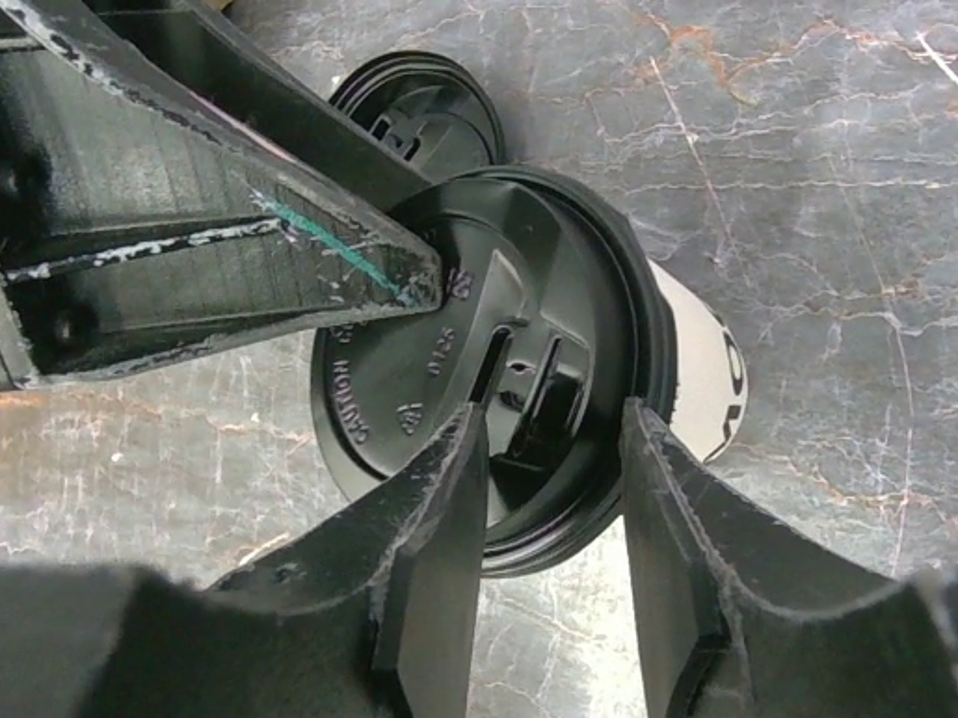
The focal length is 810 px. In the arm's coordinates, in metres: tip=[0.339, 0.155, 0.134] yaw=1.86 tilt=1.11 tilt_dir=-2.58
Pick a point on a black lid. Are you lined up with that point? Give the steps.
Black lid: at (553, 304)
Where the gripper would land if lowered straight down: (573, 425)
Error right in the image ≈ -0.003 m
Error up in the image ≈ 0.024 m
Image right, in the arm's axes = (cos(yaw), sin(yaw)) = (cos(1.86), sin(1.86)) = (-0.285, 0.958)
Image up, in the arm's axes = (-sin(yaw), cos(yaw)) = (-0.958, -0.285)
Move = error right × image right + error up × image up = -0.003 × (-0.285, 0.958) + 0.024 × (-0.958, -0.285) = (-0.022, -0.010) m
Target = tip + move = (0.339, 0.155) + (-0.022, -0.010) = (0.317, 0.145) m
Length of the move = √((-0.022)² + (-0.010)²) = 0.024 m
Lined up (within 0.02 m)? 0.024 ≥ 0.02, so no
